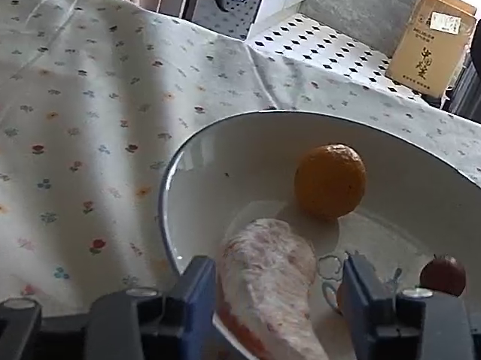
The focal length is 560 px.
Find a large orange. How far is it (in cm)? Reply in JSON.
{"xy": [332, 178], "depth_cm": 28.8}
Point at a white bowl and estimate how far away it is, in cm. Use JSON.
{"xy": [227, 178], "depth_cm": 27.9}
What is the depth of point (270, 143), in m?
0.303
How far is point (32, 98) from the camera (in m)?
0.312
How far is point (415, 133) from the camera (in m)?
0.446
